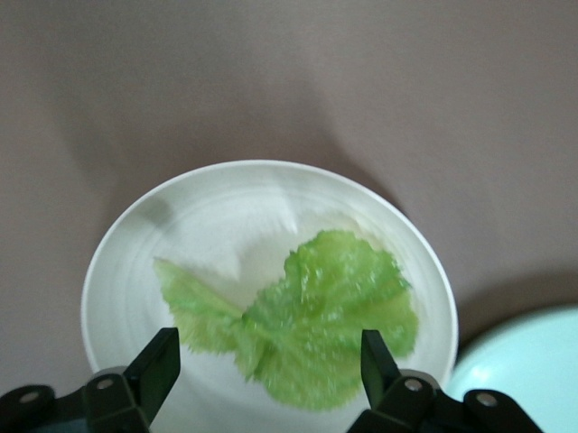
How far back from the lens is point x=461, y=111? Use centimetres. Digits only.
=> 19
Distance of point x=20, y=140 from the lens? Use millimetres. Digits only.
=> 212
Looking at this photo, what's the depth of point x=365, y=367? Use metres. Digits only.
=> 0.14
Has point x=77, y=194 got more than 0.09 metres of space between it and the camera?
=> yes
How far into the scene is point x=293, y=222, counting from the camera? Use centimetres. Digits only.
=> 21
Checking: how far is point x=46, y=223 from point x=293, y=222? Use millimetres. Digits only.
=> 163
